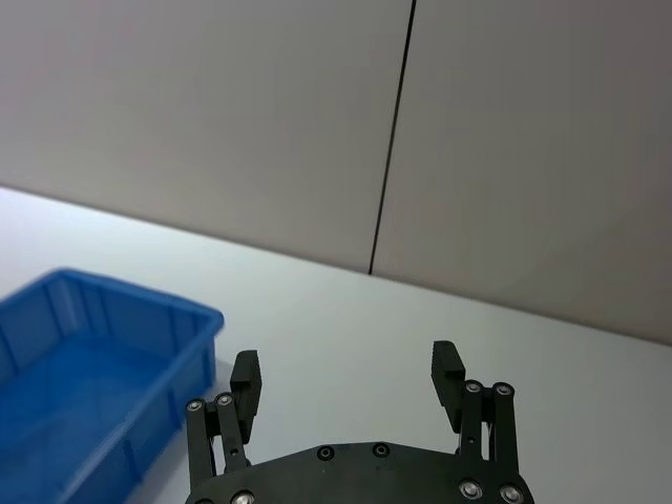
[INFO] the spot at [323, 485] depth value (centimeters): 10.2
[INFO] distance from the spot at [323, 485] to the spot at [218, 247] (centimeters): 50.3
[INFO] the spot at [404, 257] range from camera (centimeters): 53.9
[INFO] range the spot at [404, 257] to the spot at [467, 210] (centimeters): 10.2
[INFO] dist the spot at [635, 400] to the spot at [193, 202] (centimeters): 57.8
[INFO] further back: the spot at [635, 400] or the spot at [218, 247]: spot at [218, 247]
